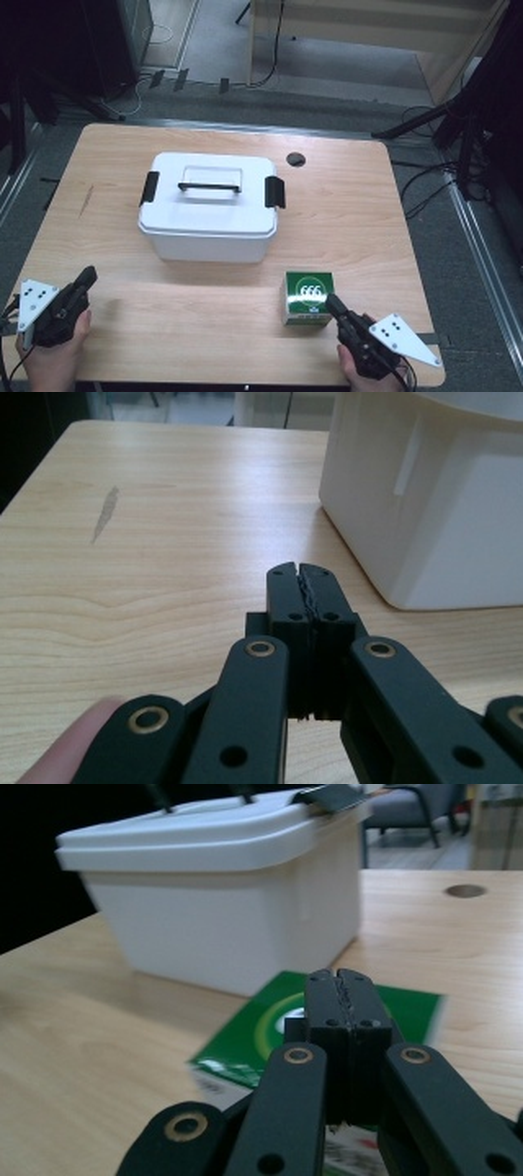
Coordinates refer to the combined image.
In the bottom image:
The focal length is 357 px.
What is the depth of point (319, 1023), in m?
0.081
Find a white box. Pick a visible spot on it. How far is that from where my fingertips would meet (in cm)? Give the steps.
Where the fingertips would meet: at (334, 1000), depth ~ 11.2 cm
White box: at (222, 891), depth ~ 24.1 cm
Ahead = object depth - fingertip depth = 24.1 - 11.2 = 12.9 cm
Right of the fingertips ~ -6.5 cm
Down from the fingertips ~ -6.7 cm
Straight-line distance = sqrt(ahead**2 + right**2 + down**2) = sqrt(12.9**2 + (-6.5)**2 + (-6.7)**2) = 15.9 cm
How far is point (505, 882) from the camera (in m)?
0.454
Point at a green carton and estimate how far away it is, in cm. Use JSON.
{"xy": [247, 1036], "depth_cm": 15.2}
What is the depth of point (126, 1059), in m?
0.266
